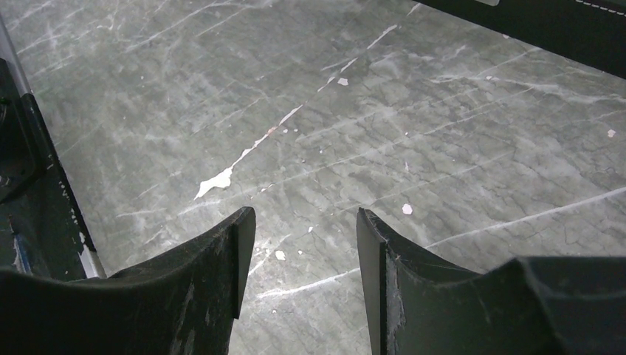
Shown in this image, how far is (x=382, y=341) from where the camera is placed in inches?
3.60

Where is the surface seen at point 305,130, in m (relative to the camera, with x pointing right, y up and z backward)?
(-0.011, 0.036, -0.253)

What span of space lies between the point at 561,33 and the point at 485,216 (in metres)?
0.125

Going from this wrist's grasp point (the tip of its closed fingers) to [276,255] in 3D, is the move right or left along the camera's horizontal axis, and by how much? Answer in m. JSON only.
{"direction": "left", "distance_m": 0.025}

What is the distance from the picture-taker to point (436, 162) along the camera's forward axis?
8.60 inches

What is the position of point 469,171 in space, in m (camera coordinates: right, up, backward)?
(0.099, 0.003, -0.211)

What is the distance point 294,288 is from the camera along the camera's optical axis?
22.1 centimetres

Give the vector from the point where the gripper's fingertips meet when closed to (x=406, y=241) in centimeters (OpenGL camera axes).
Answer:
(3.4, -0.2, 4.7)

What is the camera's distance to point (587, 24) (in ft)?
0.608

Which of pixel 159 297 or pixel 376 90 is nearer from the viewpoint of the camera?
pixel 159 297

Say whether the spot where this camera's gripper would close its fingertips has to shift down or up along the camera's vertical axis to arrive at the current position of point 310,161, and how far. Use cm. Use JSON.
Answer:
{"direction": "up", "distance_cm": 3.0}

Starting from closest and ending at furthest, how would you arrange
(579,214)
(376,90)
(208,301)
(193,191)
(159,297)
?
(159,297), (208,301), (579,214), (376,90), (193,191)

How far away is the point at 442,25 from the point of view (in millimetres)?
245

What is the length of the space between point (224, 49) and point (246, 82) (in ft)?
0.155

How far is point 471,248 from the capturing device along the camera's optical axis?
0.651ft

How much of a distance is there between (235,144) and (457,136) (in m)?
0.172

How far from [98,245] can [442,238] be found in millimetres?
283

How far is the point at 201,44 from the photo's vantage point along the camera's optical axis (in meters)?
0.310

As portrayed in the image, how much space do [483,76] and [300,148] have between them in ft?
0.466

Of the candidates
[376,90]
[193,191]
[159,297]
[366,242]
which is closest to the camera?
[159,297]

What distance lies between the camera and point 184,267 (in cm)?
8.1

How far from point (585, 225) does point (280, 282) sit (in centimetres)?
19.3

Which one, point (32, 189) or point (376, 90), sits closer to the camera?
point (376, 90)

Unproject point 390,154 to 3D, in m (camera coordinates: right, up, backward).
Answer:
(0.051, 0.016, -0.229)

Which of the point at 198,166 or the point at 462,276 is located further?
the point at 198,166

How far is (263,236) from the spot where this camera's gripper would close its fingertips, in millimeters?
99

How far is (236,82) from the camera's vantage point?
0.285 m
